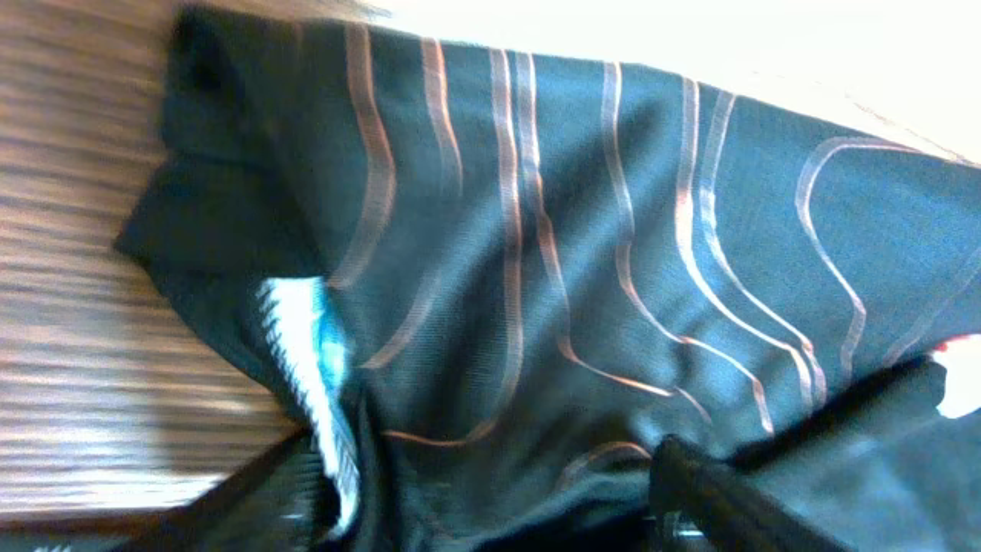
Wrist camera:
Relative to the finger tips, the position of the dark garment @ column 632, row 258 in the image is higher.
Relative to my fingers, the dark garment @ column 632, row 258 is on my right.
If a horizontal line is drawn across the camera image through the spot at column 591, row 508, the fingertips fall above it.
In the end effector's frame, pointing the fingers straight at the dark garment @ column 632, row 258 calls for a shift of 26 mm right and 36 mm up.
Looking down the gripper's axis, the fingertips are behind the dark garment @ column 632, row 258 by 10 mm.
